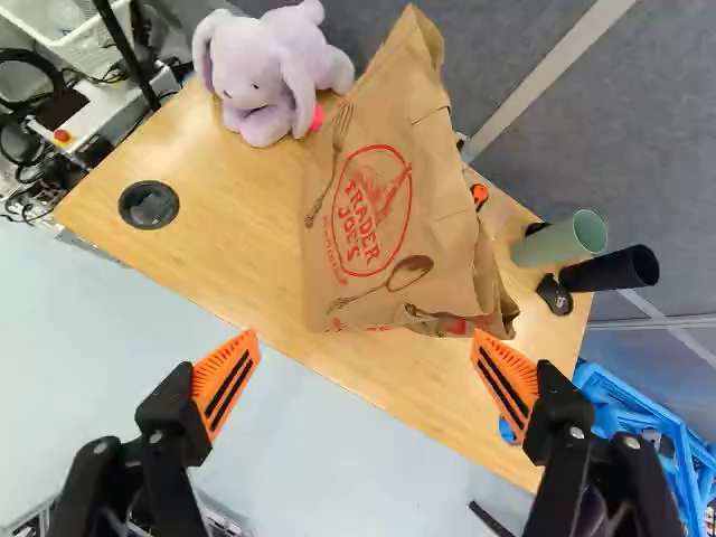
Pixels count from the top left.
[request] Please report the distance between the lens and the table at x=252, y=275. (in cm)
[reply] 49.2 cm
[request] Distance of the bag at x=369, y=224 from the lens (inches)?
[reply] 14.9 in
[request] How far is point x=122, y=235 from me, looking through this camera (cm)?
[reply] 44.7 cm
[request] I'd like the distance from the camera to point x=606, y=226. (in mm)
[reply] 660 mm
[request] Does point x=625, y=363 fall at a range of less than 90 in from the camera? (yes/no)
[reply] Yes
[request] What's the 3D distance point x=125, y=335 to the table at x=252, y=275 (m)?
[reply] 0.881 m
